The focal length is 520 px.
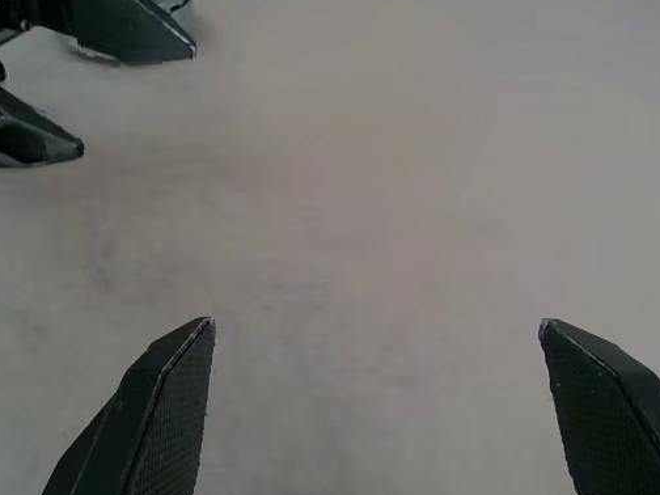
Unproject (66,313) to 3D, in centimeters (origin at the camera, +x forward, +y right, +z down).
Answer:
(19.4, -10.1, 2.5)

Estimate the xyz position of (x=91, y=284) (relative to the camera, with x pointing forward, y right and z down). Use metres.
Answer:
(0.204, -0.096, 0.015)

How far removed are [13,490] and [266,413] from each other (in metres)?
0.077

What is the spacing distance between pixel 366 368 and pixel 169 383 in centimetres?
11.6

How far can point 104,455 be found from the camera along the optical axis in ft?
0.216

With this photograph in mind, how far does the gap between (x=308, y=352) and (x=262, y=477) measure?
0.048 m

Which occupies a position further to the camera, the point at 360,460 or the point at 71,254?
the point at 71,254

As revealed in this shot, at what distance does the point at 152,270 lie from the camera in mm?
213

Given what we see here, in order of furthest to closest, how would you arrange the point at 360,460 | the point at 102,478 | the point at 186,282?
the point at 186,282 > the point at 360,460 > the point at 102,478

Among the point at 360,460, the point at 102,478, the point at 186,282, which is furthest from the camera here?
the point at 186,282

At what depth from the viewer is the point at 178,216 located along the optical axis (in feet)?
0.781

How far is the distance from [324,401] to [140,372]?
0.106 m

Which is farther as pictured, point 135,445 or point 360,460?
point 360,460

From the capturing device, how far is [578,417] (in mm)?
87

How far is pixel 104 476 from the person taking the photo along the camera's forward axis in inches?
2.50

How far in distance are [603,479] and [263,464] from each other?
0.347 feet

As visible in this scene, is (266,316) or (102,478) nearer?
(102,478)

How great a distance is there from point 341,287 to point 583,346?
0.431 feet

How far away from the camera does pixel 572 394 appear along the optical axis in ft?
0.295

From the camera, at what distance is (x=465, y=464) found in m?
0.161

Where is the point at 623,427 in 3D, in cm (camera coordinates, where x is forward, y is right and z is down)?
(7.4, 4.2, 2.6)

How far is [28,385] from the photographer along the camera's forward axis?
170 mm

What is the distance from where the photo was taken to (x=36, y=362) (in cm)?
17.7
